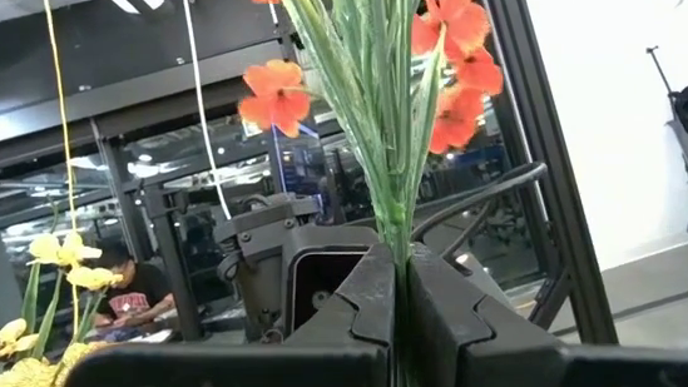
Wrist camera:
Prompt: Which is nearest the camera out of pixel (400, 165) and pixel (637, 332)?
Response: Pixel (400, 165).

Prompt: Compute the depth of pixel (25, 105) in camera coordinates. Roughly is fine.
Response: Roughly 3.0 m.

Prompt: I want to know how far pixel (19, 5) is from the camera. Roughly is fine.
Response: Roughly 3.0 m.

Prompt: In this picture, how far from the camera is pixel (379, 61)? Roughly is fine.
Response: Roughly 0.1 m.

